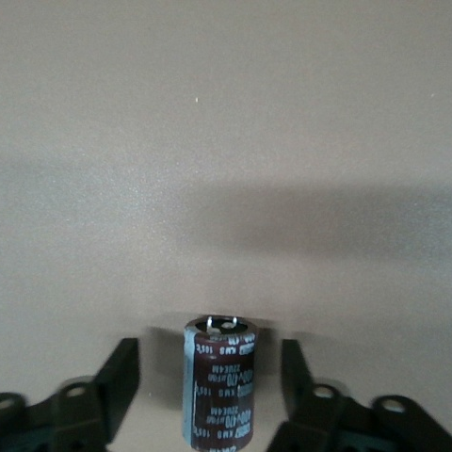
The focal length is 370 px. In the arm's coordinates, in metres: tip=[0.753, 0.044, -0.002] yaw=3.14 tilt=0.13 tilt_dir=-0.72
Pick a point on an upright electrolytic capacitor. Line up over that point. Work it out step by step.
Upright electrolytic capacitor: pixel (220, 395)
Where the gripper would land: (208, 368)
Offset right in the image: about 0.009 m
Offset up in the image: about 0.000 m
Image right, in the arm's axes = (cos(yaw), sin(yaw)) = (cos(3.14), sin(3.14)) = (-1.000, 0.002)
Image up, in the arm's axes = (-sin(yaw), cos(yaw)) = (-0.002, -1.000)
Move = offset right * image right + offset up * image up = 0.009 * (-1.000, 0.002) + 0.000 * (-0.002, -1.000) = (-0.009, 0.000) m
Goal = tip + move = (0.753, 0.044) + (-0.009, 0.000) = (0.744, 0.044) m
Length of the move = sqrt((-0.009)^2 + 0.000^2) = 0.009 m
Lined up before moving (within 0.02 m)? 0.009 < 0.02, so yes
